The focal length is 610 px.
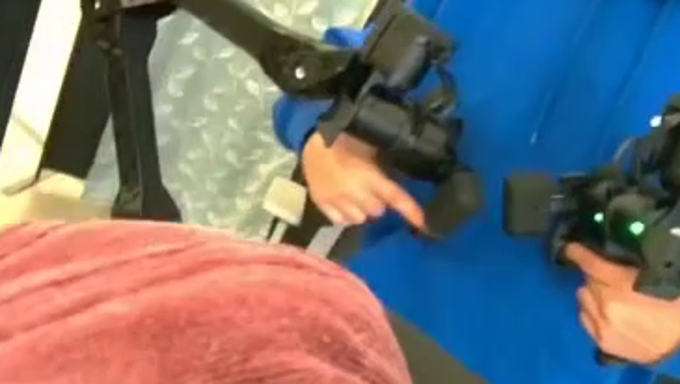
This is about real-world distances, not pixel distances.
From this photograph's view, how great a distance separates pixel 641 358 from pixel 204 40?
7.247 ft

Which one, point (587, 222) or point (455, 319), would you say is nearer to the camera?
point (587, 222)

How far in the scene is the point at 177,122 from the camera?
8.399 ft

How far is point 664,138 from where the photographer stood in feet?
1.593

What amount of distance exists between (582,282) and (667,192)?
20.0 centimetres

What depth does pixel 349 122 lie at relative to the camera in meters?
0.589

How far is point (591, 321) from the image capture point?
0.567 meters

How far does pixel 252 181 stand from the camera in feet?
8.085

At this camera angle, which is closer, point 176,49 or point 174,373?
point 174,373

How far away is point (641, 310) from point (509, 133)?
9.60 inches

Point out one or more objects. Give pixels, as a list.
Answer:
- red cloth [77,343]

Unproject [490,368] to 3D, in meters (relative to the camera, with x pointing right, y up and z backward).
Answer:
(0.179, -0.210, -0.709)

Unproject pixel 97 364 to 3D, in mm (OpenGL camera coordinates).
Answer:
(-31, -22, -76)

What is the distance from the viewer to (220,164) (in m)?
2.518

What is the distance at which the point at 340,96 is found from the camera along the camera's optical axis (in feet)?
1.969

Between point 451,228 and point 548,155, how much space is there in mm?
147

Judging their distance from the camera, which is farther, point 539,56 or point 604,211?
point 539,56

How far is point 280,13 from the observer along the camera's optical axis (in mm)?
2264
